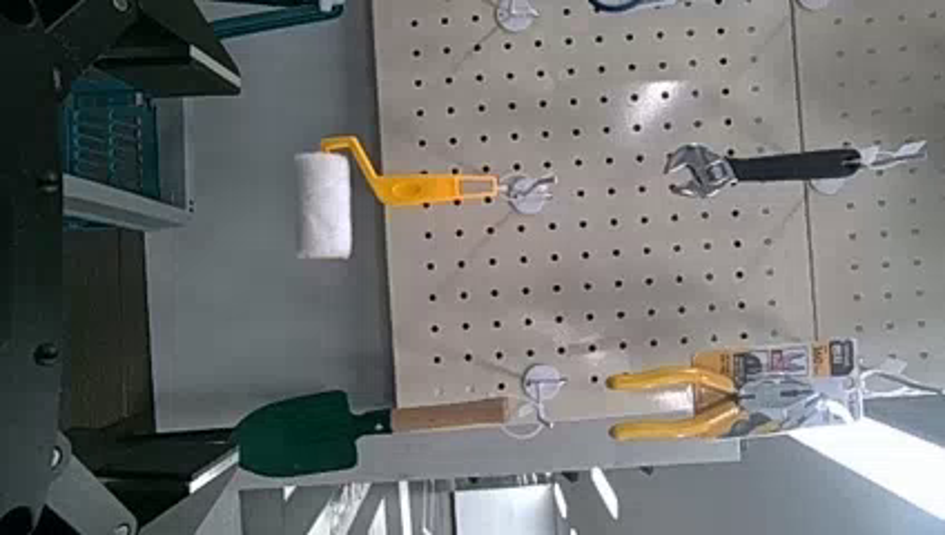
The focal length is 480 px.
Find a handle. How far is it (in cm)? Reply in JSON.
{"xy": [821, 163], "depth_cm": 36.3}
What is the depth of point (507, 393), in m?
0.448
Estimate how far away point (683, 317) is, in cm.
45.0
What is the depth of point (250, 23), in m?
0.330
